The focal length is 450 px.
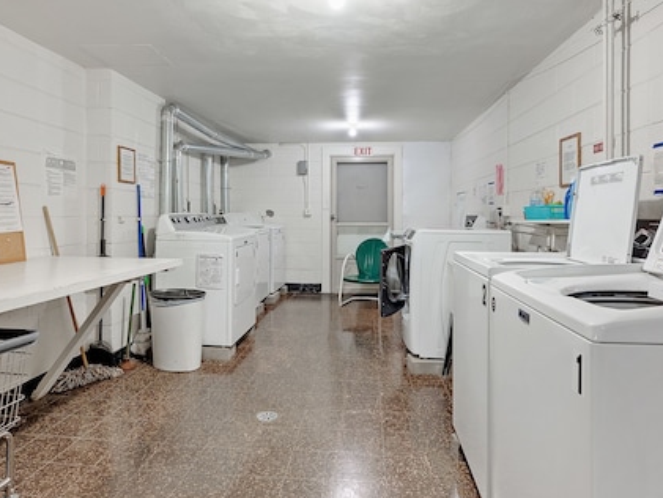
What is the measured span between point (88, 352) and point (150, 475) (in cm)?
171

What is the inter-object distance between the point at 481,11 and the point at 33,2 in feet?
7.46

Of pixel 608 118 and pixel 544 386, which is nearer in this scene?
pixel 544 386

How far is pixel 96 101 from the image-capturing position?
10.6 feet

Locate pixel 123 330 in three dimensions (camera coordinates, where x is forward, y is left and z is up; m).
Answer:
(3.41, 1.57, -0.61)

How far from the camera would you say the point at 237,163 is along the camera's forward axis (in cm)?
622

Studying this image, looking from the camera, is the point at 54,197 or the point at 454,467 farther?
the point at 54,197

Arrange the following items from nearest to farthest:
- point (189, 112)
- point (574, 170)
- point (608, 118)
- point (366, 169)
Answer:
point (608, 118) < point (574, 170) < point (189, 112) < point (366, 169)

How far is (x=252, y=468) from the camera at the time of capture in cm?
199

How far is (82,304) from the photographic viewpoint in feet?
10.4

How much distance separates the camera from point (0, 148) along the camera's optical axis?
8.40ft

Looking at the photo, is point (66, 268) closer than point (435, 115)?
Yes

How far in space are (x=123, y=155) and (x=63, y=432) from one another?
6.48 feet

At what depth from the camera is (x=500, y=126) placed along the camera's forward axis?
398 centimetres

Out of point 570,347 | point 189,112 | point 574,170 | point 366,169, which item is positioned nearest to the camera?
point 570,347

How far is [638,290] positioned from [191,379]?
2.66 meters

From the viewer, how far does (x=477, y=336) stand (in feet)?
5.45

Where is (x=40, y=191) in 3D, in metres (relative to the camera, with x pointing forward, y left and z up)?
(2.85, 1.87, 0.37)

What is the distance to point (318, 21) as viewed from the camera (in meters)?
2.39

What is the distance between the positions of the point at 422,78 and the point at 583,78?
1.21 metres

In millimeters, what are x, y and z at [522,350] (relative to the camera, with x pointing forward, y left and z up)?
(1143, -479, -253)

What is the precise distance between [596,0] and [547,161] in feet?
3.41

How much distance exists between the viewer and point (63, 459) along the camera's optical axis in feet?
6.75
